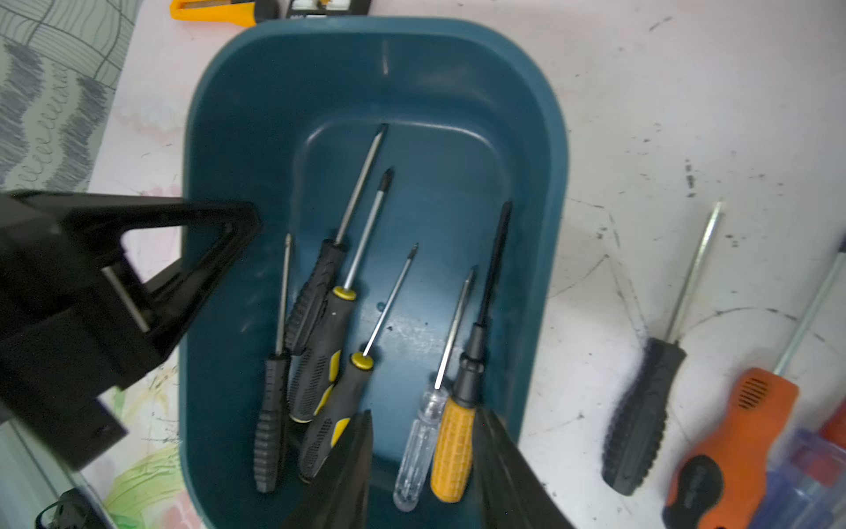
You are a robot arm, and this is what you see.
Q1. If you trim the photo inward from its left edge, which gets cut off first, the thin screwdriver near 636,432 or the black-and-yellow screwdriver handle near 315,375?
A1. The black-and-yellow screwdriver handle.

Q2. After trading the spots of the black-and-yellow screwdriver handle near 315,375 and the thin screwdriver near 636,432, which way would the thin screwdriver near 636,432 have moved in the picture, right or left?
A2. Left.

